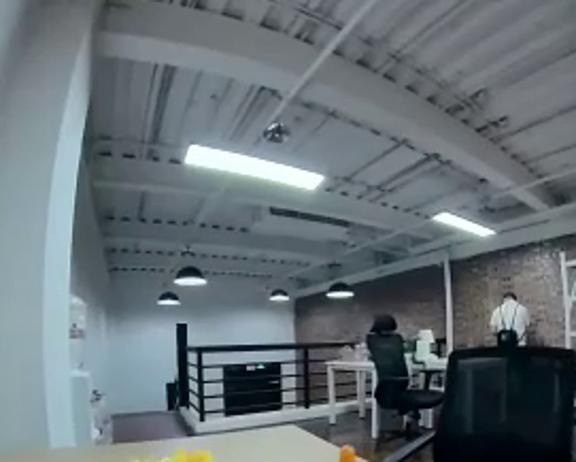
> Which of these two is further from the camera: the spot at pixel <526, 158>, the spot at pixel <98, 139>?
The spot at pixel <526, 158>
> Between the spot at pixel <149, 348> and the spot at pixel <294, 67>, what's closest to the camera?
The spot at pixel <294, 67>
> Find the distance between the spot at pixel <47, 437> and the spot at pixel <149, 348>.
4.01 meters
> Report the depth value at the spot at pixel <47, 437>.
0.72 meters
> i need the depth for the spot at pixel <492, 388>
0.96 meters
